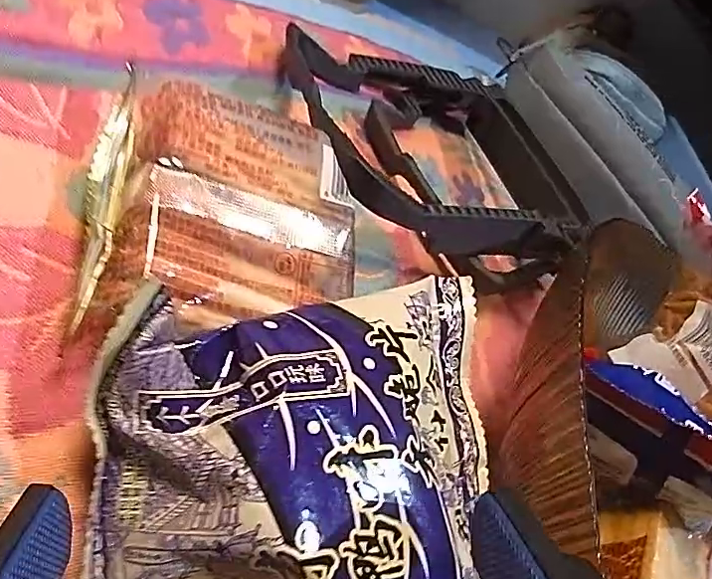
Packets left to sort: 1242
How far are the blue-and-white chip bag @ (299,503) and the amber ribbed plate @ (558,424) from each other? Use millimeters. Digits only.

78

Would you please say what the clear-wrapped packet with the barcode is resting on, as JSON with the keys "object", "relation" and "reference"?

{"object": "clear-wrapped packet with the barcode", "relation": "on", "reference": "patterned cloth"}

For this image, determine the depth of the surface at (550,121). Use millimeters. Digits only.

376

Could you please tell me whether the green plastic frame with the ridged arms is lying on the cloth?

The plastic frame with the ridged arms is on the cloth, but it is black rather than green.

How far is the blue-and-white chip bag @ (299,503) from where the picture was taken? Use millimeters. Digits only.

113

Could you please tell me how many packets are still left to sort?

1242 packets

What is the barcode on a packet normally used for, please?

It is normally scanned to identify the product, for example at a checkout.

